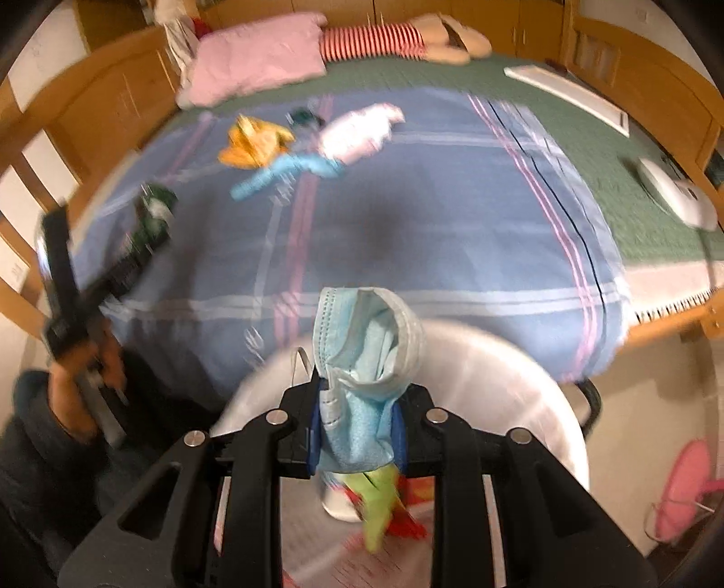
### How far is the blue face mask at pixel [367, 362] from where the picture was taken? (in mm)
101

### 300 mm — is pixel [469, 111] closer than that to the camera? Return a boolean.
false

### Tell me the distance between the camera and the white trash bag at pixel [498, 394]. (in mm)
194

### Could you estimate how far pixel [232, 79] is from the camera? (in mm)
657

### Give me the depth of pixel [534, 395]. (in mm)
164

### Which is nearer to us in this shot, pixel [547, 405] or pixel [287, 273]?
pixel [547, 405]

